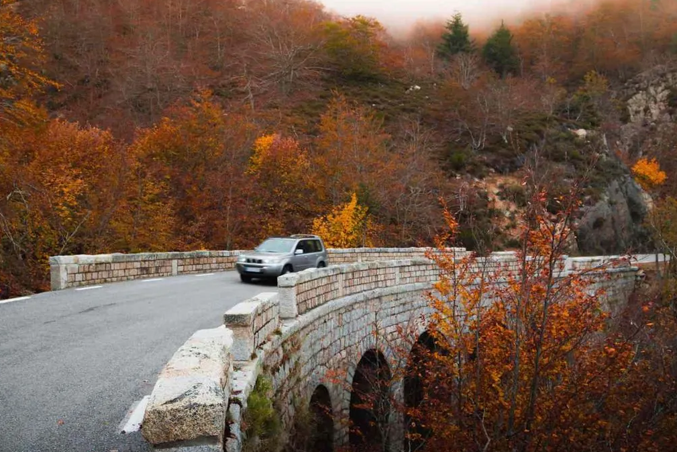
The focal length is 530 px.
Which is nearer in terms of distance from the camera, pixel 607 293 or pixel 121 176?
pixel 121 176

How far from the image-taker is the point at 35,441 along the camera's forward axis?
405cm

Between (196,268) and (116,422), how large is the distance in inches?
605

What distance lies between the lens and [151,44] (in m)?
52.2

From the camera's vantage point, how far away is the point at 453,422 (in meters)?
13.4

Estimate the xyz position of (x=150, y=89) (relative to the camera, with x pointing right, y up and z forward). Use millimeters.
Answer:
(-16750, 12138, 46115)

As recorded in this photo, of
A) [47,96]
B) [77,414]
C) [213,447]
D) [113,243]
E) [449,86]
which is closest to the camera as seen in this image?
[213,447]

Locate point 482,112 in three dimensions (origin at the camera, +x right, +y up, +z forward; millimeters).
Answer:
(15237, 12080, 56514)

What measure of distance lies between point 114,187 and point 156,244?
10.5 feet

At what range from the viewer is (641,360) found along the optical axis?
1778 centimetres

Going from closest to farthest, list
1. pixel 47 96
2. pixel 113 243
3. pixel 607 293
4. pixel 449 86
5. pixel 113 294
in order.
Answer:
1. pixel 113 294
2. pixel 113 243
3. pixel 607 293
4. pixel 47 96
5. pixel 449 86

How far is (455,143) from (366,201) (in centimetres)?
2271

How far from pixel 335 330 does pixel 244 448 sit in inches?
274

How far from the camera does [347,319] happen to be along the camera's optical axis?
12320 millimetres

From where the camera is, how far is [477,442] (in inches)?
407

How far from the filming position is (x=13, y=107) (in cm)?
1354

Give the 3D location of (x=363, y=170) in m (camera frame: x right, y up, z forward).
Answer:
(1.66, 3.74, 35.76)

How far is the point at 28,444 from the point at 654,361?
22345 mm

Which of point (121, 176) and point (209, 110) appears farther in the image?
point (209, 110)

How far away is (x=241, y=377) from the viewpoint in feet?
17.2

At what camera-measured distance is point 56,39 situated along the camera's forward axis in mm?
52631

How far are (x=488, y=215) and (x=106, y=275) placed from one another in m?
34.3

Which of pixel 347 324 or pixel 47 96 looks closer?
pixel 347 324
